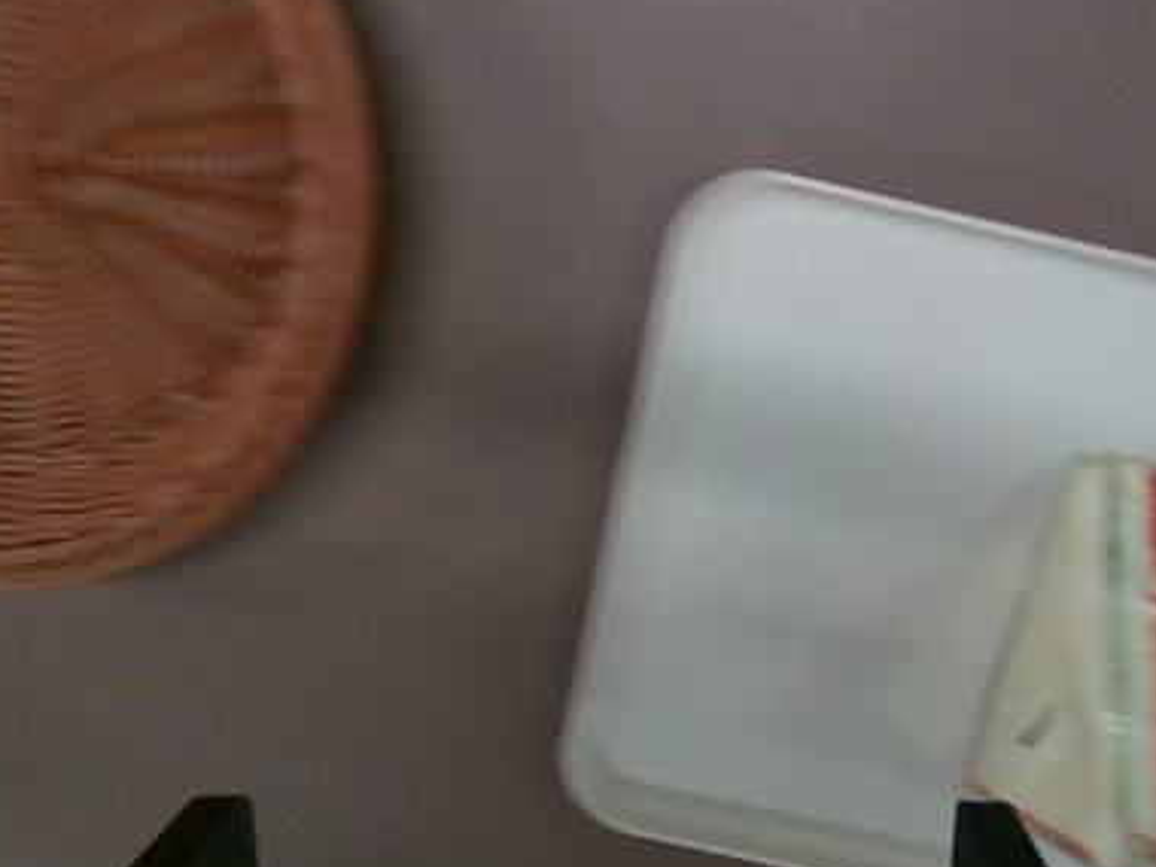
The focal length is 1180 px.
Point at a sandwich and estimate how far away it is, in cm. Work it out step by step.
Location: (1114, 664)
Edge pixels: (1077, 861), (1128, 460)
Apparent size = sqrt((1128 - 1077)^2 + (861 - 460)^2) = 404 px
True size ≈ 15.2 cm
Distance from the camera = focal length * true size / apparent size = 1180 * 15.2 / 404 = 44.4 cm
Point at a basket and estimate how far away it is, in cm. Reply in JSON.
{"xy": [10, 147], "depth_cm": 42.0}
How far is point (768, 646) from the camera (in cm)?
46.1
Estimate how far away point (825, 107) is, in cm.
41.3
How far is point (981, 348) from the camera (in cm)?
42.8
